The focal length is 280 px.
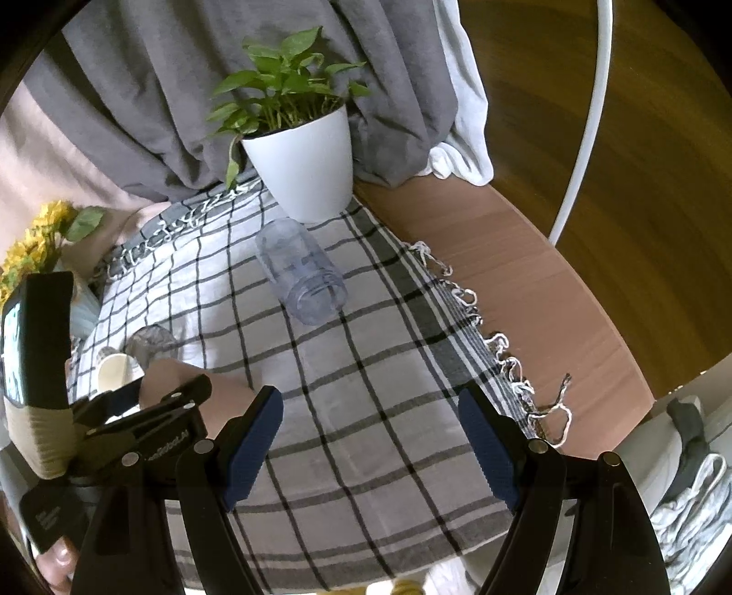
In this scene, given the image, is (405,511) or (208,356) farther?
(208,356)

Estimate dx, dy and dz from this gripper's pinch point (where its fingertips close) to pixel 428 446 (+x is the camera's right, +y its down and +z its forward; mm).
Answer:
(50, 78, 82)

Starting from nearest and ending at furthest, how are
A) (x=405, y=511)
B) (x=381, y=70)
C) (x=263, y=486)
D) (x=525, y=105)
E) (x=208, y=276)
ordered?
(x=405, y=511), (x=263, y=486), (x=525, y=105), (x=381, y=70), (x=208, y=276)

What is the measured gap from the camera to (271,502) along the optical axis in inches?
7.82

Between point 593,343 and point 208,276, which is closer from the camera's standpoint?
point 593,343

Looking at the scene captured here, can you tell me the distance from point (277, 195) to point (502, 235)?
0.310 metres

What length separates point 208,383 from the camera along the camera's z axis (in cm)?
16.6

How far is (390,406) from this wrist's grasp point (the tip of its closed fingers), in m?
0.118

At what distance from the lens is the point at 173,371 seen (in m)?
0.165

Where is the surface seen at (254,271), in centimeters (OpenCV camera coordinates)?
(-15.3, -5.3, 35.2)

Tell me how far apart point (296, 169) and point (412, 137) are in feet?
0.563

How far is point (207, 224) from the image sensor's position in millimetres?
437

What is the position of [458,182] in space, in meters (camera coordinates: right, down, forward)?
(0.144, -0.204, 0.397)

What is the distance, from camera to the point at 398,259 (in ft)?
1.042

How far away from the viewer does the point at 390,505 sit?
0.618 ft

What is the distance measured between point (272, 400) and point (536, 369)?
0.241 metres

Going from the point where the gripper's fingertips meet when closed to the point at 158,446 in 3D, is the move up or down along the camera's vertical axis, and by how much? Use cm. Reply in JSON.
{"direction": "down", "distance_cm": 2.3}

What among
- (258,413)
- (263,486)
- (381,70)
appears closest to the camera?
(258,413)

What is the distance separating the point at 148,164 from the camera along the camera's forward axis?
33.3cm

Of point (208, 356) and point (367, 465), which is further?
point (208, 356)

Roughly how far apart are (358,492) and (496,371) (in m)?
0.161

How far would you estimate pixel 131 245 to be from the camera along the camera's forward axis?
16.67 inches

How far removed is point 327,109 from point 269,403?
0.339m

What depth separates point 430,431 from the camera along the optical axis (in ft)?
0.716

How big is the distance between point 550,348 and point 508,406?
81 mm

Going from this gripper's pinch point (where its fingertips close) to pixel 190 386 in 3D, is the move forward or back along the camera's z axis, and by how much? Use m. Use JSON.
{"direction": "forward", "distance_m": 0.019}

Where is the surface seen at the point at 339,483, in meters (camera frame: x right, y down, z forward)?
(-0.024, 0.147, 0.204)
